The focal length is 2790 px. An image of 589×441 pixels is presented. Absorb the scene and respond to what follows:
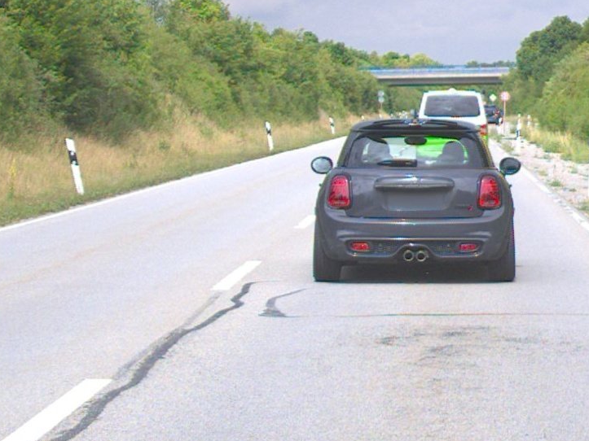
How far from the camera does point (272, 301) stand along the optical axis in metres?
21.8

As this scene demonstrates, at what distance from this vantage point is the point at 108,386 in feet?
49.3

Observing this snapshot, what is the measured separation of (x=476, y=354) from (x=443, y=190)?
572 cm

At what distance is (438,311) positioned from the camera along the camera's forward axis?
20.5 metres

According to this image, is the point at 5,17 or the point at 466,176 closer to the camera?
the point at 466,176

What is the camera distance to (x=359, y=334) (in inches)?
724

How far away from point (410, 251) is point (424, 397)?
8085 mm

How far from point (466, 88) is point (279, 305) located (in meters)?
50.2

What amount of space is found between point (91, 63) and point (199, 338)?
185 ft

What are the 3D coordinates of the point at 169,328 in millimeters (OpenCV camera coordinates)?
(-844, 724, 18992)

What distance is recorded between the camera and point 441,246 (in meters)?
22.7

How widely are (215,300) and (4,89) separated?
134 feet

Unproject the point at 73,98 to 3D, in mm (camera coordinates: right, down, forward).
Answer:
(-5765, -3181, 73609)

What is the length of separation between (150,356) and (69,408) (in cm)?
297

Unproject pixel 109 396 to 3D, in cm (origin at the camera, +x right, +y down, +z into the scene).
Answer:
(-95, 90, 1457)

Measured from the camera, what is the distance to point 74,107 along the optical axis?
71468mm

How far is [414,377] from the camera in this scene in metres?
15.5

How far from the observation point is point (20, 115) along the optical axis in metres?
62.0

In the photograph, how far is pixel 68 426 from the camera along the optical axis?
1316 centimetres
